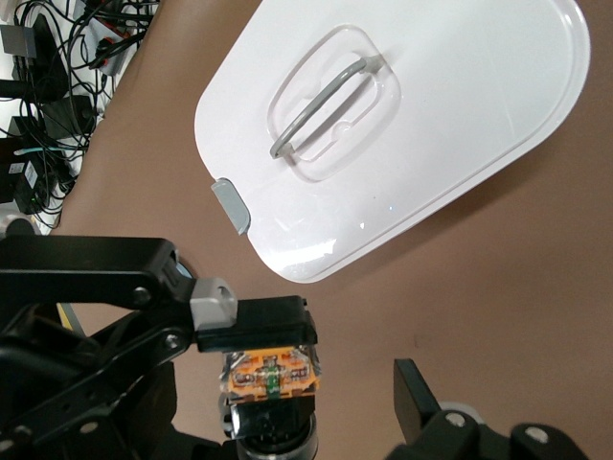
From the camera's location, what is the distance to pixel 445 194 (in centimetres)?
28.2

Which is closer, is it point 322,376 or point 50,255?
point 50,255

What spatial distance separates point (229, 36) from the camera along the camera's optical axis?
1.811 ft

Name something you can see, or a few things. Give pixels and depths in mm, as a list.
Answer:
- orange switch [273,371]: 219 mm

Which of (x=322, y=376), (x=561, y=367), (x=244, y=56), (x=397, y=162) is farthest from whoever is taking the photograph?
(x=322, y=376)

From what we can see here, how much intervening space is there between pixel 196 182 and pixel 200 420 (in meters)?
0.57

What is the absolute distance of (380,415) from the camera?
0.56 meters

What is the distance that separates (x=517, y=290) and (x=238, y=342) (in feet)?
1.08

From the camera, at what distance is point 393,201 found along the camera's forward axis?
0.31 meters

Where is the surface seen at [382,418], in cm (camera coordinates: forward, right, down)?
(55.5, 11.1, 28.1)

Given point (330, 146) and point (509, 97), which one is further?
point (330, 146)

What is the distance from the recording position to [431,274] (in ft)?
1.50

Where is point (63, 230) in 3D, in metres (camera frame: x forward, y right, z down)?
(1.076, -0.717, -0.003)

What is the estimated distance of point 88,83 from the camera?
2.646 feet

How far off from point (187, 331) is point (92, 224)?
88.6 cm

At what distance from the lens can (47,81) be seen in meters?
0.89

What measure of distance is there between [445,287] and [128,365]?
1.188ft

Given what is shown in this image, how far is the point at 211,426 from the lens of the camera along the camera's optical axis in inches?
33.35
